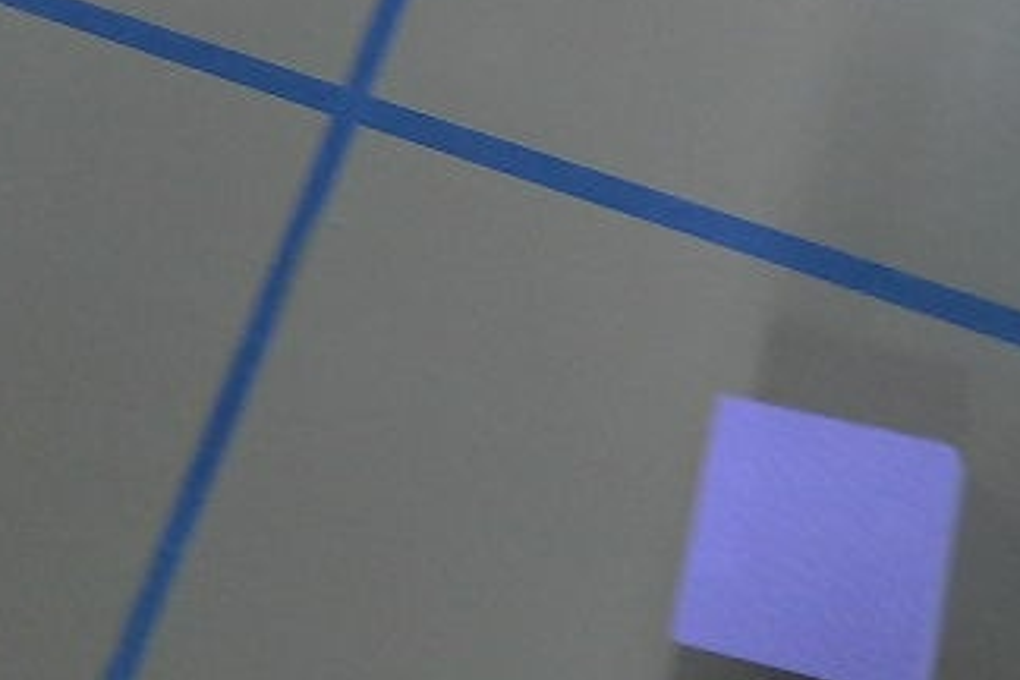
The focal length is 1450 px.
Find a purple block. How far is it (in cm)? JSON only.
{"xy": [826, 514], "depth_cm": 35.0}
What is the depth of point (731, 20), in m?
0.447
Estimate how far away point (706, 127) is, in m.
0.441
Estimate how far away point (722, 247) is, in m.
0.432
